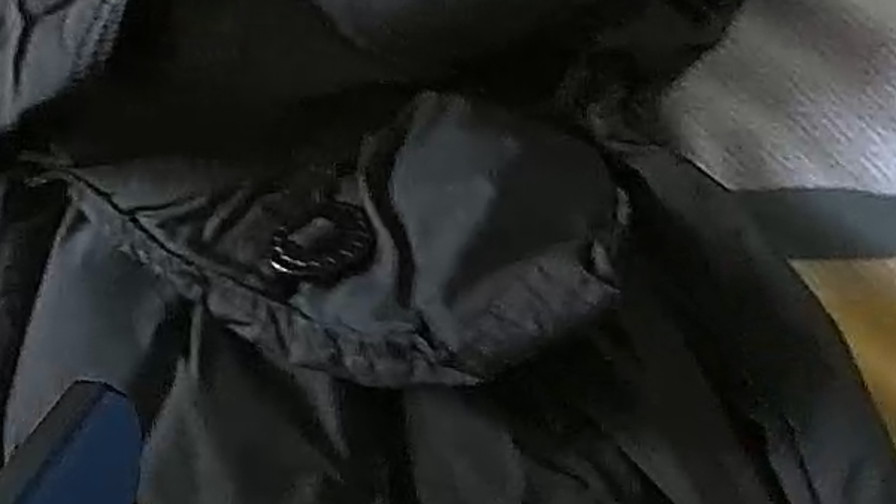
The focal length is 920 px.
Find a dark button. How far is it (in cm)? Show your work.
Location: (332, 240)
Endpoints: (281, 277), (368, 219)
Size in the image = sqrt((368 - 281)^2 + (277 - 219)^2) = 105 px
True size ≈ 2.7 cm
Depth = focal length * true size / size in the image = 920 * 2.7 / 105 = 23.7 cm
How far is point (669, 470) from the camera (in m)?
0.22
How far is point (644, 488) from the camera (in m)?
0.23
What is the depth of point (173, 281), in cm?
23.4
